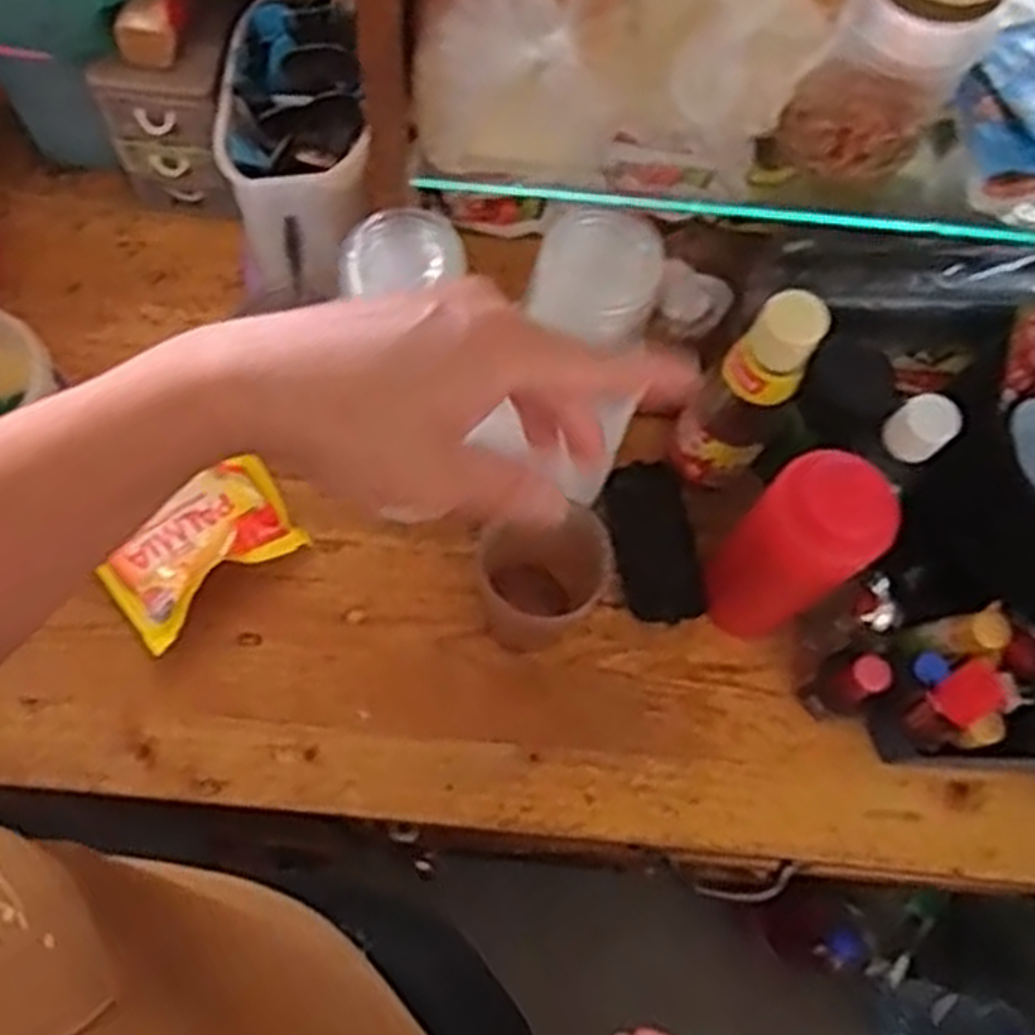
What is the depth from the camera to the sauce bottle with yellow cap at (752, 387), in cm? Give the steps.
Edges: (819, 297), (686, 480)
Real size across the view ≈ 13.7 cm
Size in the image = √((819 - 686)² + (480 - 297)²) = 226 px
Focal length ≈ 1080 px
Depth = focal length × real size / size in the image = 1080 × 13.7 / 226 = 65.5 cm
